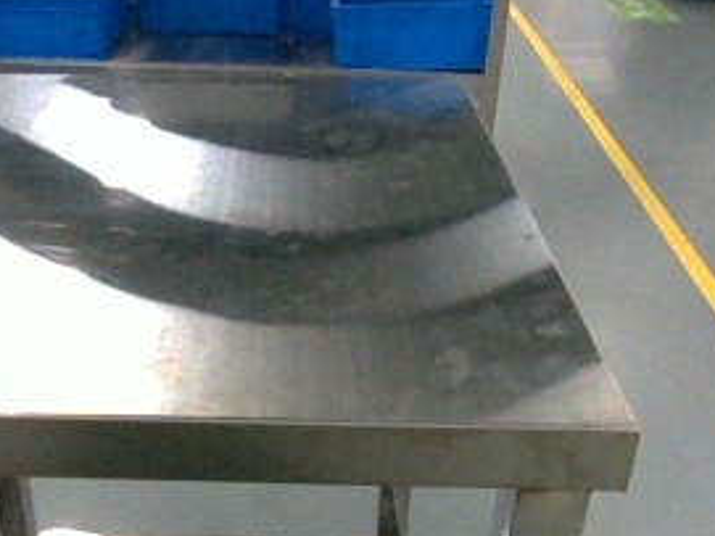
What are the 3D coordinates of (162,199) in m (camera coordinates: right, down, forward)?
(-0.143, -0.049, 0.767)

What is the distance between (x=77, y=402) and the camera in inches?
20.00

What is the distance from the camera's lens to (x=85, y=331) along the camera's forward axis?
1.896 ft

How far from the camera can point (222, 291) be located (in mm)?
634

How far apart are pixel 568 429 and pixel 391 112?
52.8 centimetres

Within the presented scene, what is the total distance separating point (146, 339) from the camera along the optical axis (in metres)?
0.572

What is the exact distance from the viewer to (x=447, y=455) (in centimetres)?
51.3

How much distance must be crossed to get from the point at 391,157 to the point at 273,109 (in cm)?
15.7

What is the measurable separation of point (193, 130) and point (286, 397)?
0.448 m

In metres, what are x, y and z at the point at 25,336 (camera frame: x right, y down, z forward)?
(-0.183, 0.038, 0.567)

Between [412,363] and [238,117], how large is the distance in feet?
1.491

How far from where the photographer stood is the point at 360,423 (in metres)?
0.506

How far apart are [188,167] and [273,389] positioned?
0.349m

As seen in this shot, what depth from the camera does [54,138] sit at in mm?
882

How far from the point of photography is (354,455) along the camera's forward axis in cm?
51.0

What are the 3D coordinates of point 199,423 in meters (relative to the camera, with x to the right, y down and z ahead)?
(-0.076, 0.075, 0.500)

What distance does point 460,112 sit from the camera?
0.994 m

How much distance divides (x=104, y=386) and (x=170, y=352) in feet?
0.158
